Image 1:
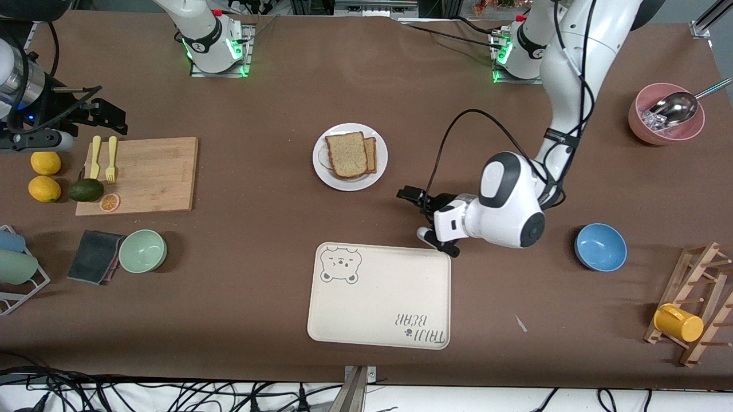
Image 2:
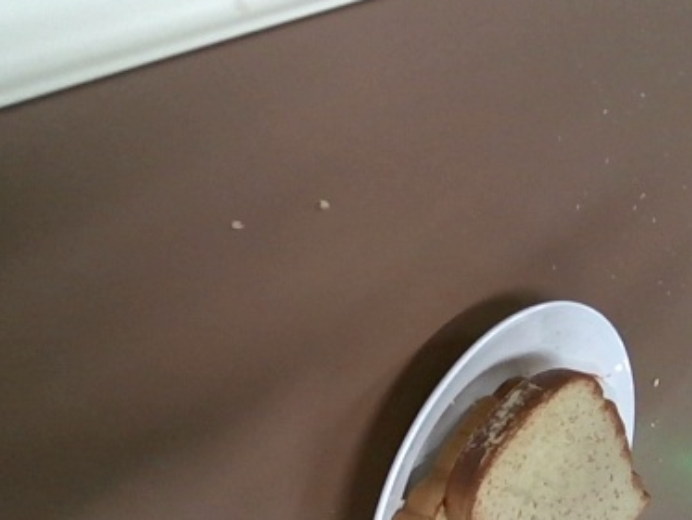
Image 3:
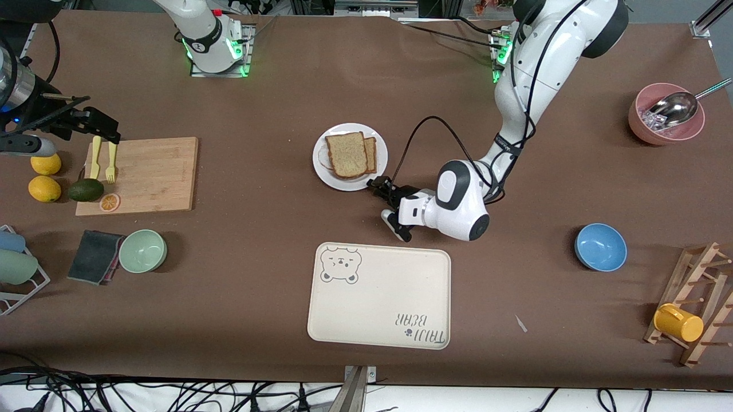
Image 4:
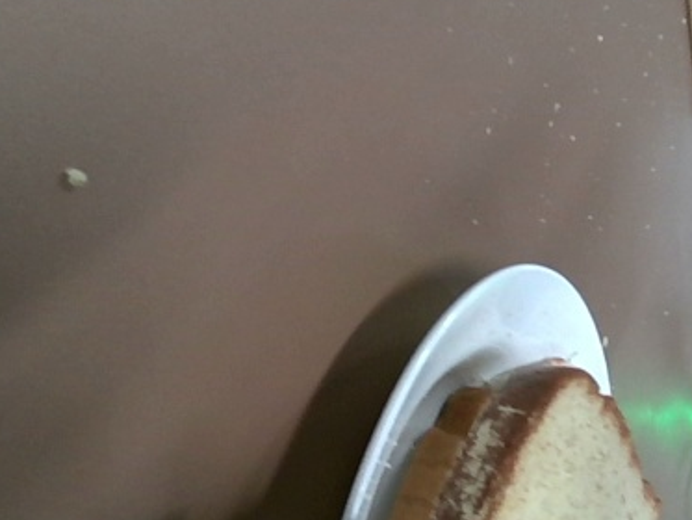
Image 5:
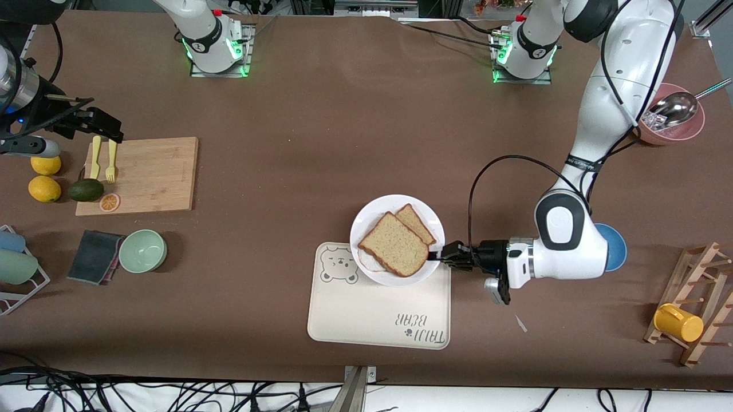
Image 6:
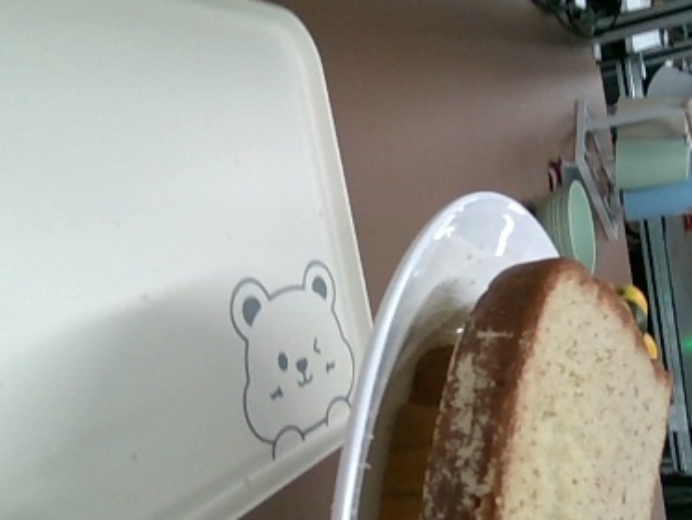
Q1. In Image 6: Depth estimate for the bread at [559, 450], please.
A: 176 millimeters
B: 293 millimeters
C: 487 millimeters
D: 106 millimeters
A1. A

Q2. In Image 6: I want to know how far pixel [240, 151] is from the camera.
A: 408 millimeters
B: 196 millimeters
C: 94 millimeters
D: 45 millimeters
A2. A

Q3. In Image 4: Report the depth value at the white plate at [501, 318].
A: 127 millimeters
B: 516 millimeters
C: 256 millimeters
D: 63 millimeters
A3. C

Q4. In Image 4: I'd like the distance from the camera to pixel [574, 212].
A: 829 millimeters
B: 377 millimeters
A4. B

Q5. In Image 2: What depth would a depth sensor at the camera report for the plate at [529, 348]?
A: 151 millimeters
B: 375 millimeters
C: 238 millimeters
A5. B

